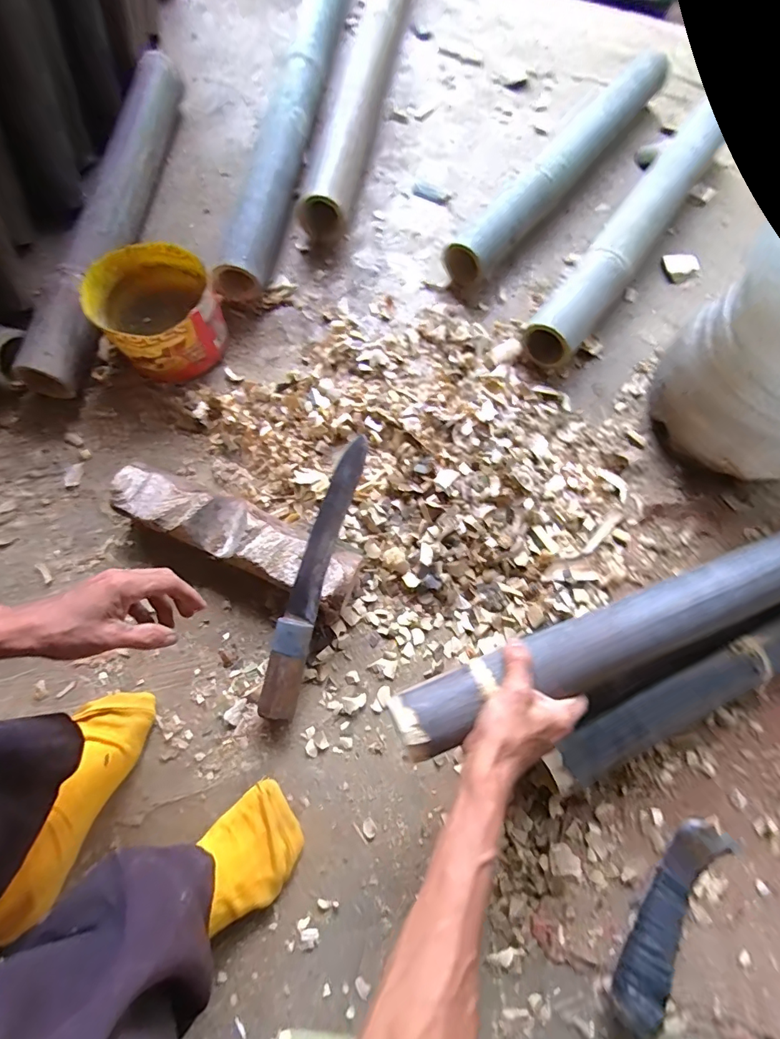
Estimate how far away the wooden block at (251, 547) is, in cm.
56.8
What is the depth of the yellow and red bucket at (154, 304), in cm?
65.2
